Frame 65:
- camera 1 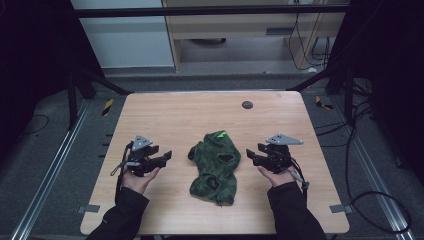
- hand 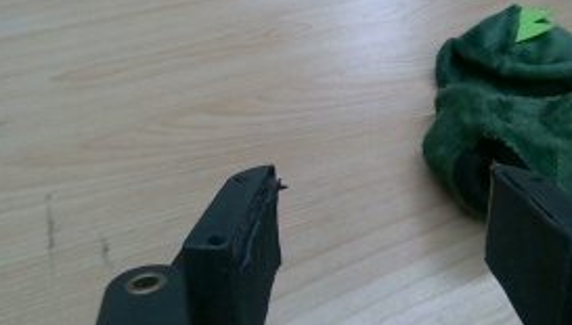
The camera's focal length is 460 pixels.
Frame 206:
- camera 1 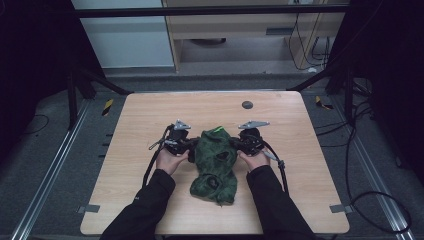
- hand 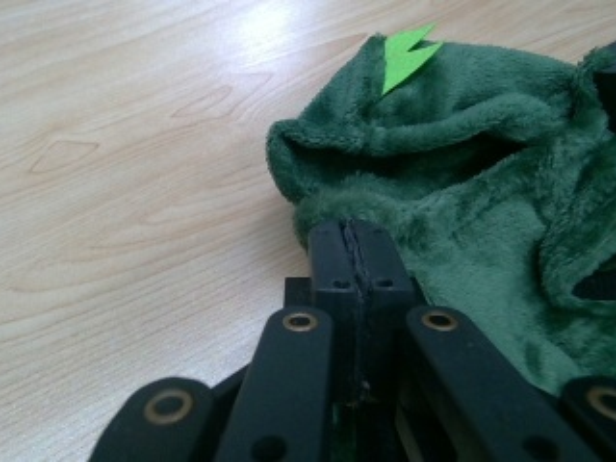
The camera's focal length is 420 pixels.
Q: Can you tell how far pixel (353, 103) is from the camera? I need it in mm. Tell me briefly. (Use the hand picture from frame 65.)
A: The depth of pixel (353, 103) is 261 mm.
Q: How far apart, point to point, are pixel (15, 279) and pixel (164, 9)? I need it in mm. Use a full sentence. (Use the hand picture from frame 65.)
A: The actual distance between pixel (15, 279) and pixel (164, 9) is close to 189 mm.
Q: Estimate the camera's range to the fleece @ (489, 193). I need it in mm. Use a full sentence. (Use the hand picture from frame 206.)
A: The range from the camera to the fleece @ (489, 193) is 137 mm.
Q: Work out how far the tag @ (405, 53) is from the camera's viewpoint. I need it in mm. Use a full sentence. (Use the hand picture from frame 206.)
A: Judging by eye, the tag @ (405, 53) is 150 mm from the camera.
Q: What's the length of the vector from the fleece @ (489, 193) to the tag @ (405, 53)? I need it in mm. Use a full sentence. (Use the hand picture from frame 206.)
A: The fleece @ (489, 193) and the tag @ (405, 53) sit about 58 mm from each other.
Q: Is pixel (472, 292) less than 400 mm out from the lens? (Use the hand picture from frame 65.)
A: Yes.
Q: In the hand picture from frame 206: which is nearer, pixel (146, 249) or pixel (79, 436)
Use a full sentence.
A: Checking pixel (146, 249) against pixel (79, 436), the one with less depth is pixel (79, 436).
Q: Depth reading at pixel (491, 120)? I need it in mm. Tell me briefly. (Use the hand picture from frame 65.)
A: Along the camera's viewing axis, pixel (491, 120) is 218 mm out.
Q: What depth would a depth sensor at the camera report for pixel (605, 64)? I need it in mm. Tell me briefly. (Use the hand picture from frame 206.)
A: Judging by eye, pixel (605, 64) is 136 mm from the camera.
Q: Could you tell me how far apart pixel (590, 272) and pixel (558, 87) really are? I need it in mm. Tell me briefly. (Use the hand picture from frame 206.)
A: Going straight from pixel (590, 272) to pixel (558, 87) covers 63 mm.
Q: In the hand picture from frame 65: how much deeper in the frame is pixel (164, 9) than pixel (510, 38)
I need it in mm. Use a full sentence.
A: The depth gap between pixel (510, 38) and the farther pixel (164, 9) is 49 mm.
